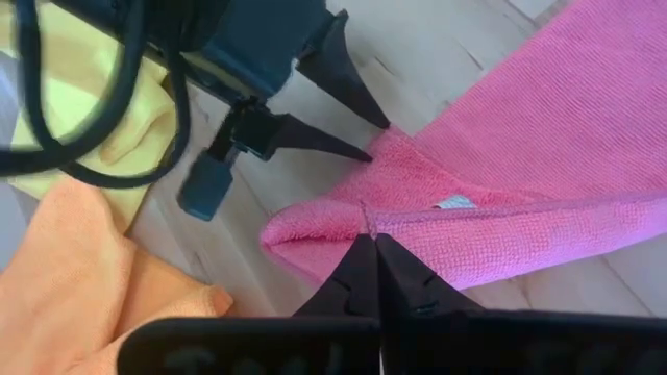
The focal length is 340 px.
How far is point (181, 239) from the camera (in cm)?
27.3
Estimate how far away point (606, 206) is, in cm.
18.4
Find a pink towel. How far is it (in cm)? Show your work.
Location: (545, 146)
Endpoints: (452, 105), (560, 263)
Size in the image = √((560 - 452)² + (263 - 105)²) = 191 px
True size ≈ 11.5 cm
Distance from the camera = focal length × true size / size in the image = 340 × 11.5 / 191 = 20.5 cm
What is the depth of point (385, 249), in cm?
9.2
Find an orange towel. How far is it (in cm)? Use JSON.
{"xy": [87, 286], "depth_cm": 27.7}
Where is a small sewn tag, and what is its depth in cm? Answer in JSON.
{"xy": [456, 201], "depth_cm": 20.8}
